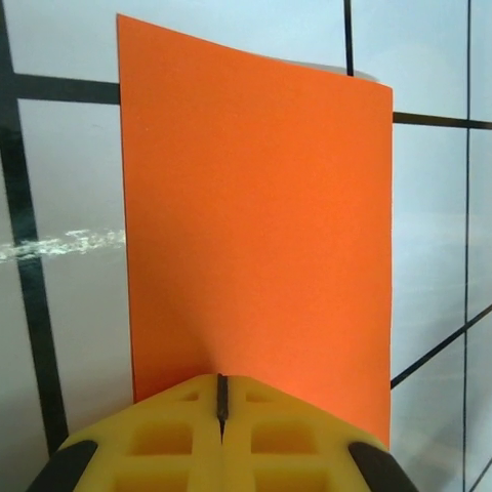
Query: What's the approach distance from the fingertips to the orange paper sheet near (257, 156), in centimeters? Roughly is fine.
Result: 3
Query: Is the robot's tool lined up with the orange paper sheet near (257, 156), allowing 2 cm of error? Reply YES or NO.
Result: NO
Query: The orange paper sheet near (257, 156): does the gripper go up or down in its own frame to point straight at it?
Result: up
